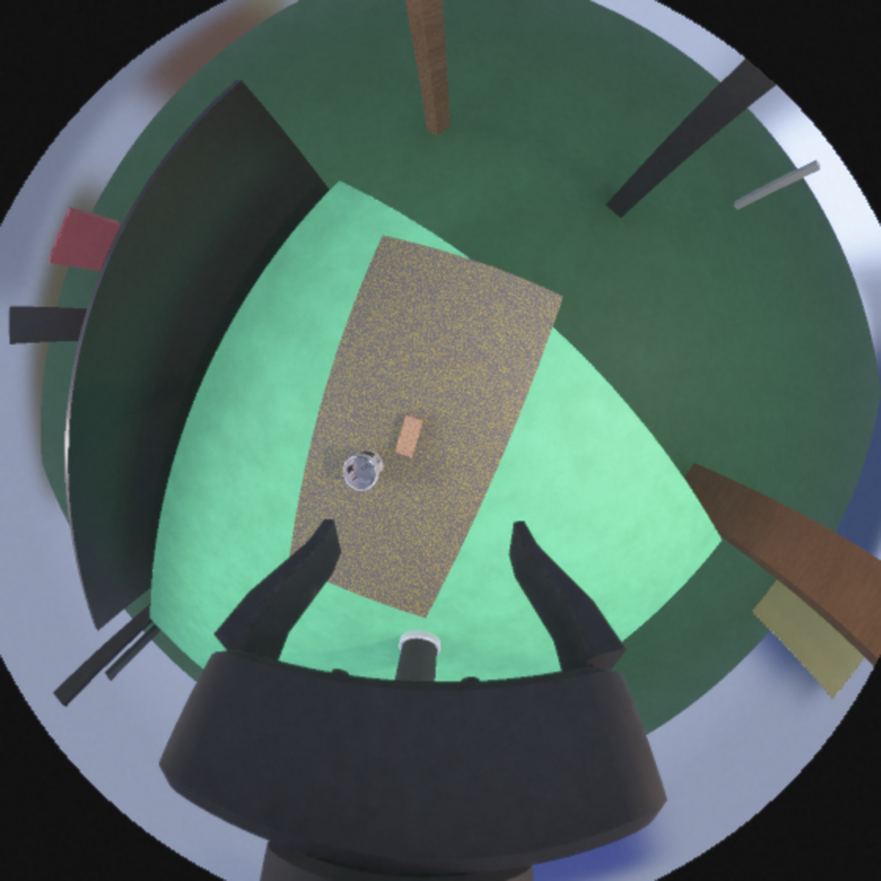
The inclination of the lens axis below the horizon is 78 deg.
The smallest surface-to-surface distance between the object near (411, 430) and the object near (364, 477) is 3 cm.
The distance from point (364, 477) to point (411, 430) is 11 cm.
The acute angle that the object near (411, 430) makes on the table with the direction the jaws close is 72 deg.
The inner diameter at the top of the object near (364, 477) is 5 cm.
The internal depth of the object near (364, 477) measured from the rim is 4 cm.
